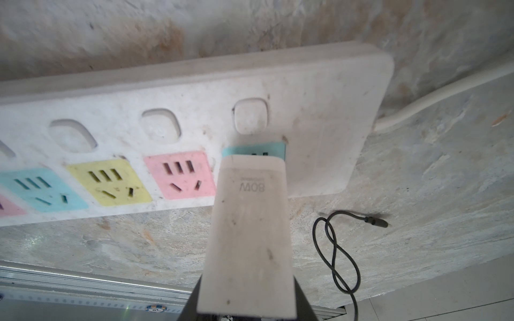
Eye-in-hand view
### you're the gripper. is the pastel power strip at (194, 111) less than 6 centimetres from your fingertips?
nope

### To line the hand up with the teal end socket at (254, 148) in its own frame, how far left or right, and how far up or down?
Aligning the claw with the teal end socket at (254, 148) in the tool frame takes 0.2 centimetres to the right and 5.2 centimetres up.

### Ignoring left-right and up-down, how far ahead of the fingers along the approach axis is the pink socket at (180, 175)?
Something like 3.8 centimetres.

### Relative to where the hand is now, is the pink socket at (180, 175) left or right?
The pink socket at (180, 175)? left.

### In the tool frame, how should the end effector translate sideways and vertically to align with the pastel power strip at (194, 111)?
You'd move 2.7 centimetres to the left and 7.3 centimetres up.

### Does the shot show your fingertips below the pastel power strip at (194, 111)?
Yep.

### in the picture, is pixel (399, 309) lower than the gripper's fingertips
Yep.

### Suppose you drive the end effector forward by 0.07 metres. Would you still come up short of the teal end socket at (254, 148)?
nope

